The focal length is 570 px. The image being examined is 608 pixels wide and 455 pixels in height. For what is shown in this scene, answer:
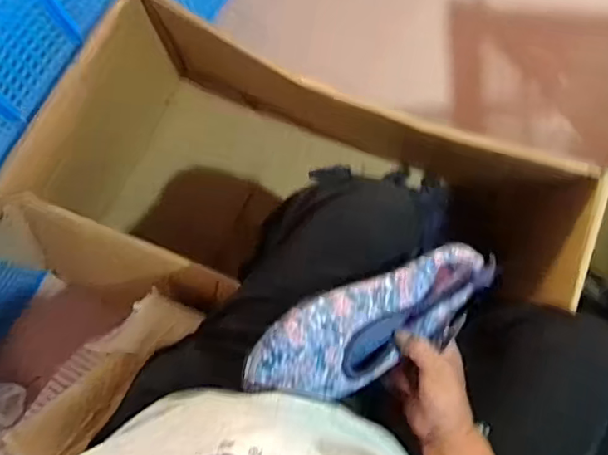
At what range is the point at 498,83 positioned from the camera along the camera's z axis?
3.621 feet

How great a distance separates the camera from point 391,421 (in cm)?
63.7

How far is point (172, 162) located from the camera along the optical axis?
1136 millimetres

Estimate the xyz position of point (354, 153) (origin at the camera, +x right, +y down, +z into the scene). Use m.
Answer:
(0.092, -0.136, 1.050)

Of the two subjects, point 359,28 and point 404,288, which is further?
point 359,28

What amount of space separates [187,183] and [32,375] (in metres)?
0.431

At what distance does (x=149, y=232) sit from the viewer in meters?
1.025

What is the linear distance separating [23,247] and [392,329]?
613mm

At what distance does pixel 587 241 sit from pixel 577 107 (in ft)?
1.747

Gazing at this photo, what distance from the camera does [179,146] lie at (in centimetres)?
112.9

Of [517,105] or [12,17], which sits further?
[517,105]

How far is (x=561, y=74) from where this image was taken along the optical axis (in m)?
1.164

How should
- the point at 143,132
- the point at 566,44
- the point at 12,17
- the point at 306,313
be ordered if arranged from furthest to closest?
the point at 566,44
the point at 143,132
the point at 12,17
the point at 306,313

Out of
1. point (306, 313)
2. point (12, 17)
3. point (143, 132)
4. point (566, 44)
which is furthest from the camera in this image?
point (566, 44)

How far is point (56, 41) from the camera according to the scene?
0.774 metres

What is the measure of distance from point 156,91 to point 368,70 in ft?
1.416

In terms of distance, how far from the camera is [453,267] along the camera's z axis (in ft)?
1.923

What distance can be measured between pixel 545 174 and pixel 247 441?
616 mm

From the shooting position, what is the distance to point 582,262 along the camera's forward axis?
2.447ft

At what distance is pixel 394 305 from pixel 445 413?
11.3 centimetres

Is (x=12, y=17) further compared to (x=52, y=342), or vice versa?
(x=52, y=342)

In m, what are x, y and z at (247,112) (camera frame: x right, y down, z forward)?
(-0.109, -0.219, 1.096)

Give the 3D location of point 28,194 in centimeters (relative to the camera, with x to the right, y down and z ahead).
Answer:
(-38.2, -4.6, 79.8)
